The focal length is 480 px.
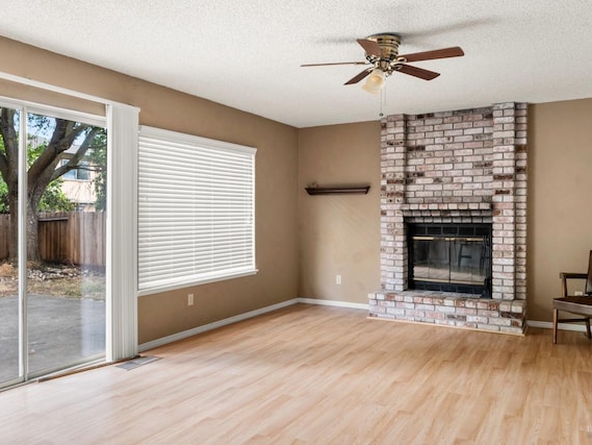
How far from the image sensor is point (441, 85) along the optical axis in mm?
4728

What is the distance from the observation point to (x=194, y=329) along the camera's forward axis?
200 inches

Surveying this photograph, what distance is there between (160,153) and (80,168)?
848 mm

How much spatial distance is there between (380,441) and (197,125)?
11.9 ft

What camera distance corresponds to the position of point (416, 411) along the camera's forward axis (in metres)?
3.15

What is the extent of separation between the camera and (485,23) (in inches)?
124

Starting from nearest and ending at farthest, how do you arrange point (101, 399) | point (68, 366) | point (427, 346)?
point (101, 399) → point (68, 366) → point (427, 346)

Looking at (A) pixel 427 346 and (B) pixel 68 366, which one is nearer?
(B) pixel 68 366

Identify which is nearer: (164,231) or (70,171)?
(70,171)

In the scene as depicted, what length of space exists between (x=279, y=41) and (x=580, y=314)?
369 centimetres

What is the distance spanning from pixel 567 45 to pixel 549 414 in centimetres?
260

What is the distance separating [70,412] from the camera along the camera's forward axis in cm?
307

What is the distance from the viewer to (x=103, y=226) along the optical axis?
13.7ft

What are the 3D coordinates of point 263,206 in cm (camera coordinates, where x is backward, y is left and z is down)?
(-625, 42, -20)

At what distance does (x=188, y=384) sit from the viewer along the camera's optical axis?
3.60 m

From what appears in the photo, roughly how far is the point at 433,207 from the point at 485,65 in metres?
2.13

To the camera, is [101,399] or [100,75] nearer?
[101,399]

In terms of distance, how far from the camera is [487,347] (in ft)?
15.4

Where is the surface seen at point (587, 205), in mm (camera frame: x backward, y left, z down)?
(-5300, -3179, -182)

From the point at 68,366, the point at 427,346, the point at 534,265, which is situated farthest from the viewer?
the point at 534,265

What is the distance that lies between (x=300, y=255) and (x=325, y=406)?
3898mm

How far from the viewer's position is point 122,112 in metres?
4.18

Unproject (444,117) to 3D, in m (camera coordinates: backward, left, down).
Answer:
(-5.94, -1.83, -1.29)
